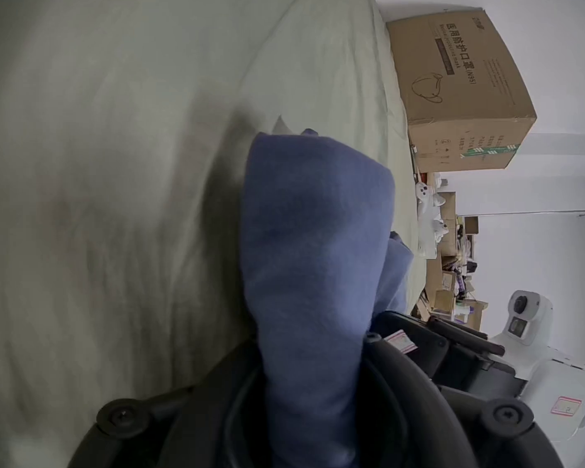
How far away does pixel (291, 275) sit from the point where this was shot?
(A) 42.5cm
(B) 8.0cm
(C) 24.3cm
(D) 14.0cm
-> B
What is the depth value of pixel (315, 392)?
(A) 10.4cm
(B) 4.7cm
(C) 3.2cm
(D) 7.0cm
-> D
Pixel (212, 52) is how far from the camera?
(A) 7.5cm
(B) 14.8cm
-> A
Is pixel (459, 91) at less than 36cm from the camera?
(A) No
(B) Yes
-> A
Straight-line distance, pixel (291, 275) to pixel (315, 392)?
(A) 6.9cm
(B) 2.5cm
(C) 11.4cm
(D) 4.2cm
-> D
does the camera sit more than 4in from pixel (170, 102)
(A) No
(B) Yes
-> A
